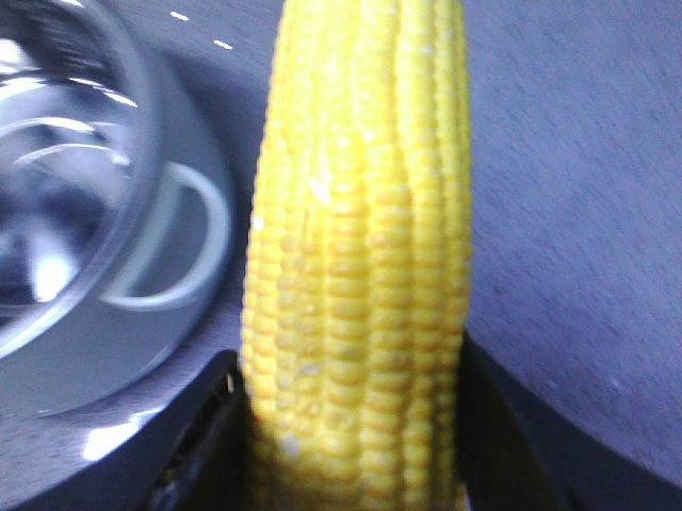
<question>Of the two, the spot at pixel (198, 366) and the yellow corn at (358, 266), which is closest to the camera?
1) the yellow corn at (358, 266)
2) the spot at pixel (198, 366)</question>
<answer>1</answer>
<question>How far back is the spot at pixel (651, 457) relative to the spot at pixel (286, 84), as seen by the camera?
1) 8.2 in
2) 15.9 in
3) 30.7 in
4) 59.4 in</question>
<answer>1</answer>
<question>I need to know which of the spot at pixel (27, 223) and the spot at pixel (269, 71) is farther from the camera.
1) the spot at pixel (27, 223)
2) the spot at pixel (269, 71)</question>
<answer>2</answer>
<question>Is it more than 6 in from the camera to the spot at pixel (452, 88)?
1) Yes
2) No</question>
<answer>2</answer>
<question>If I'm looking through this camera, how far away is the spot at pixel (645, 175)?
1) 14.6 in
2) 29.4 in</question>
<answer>1</answer>
